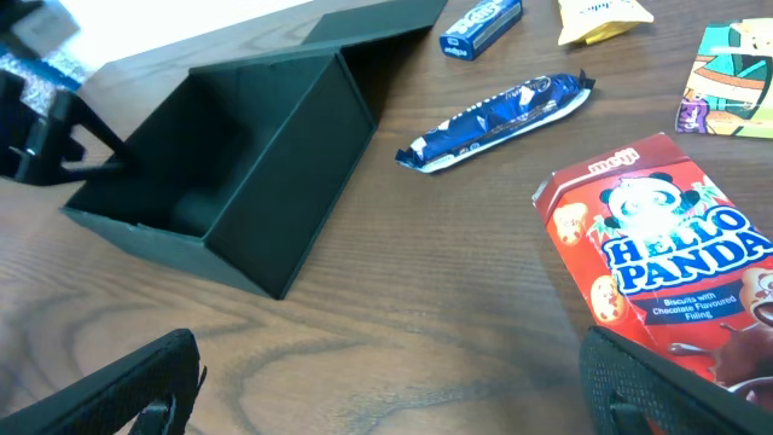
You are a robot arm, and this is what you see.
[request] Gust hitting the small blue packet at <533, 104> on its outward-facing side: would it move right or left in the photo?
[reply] Left.
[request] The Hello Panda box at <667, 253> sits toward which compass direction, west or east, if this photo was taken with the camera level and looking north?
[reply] East.
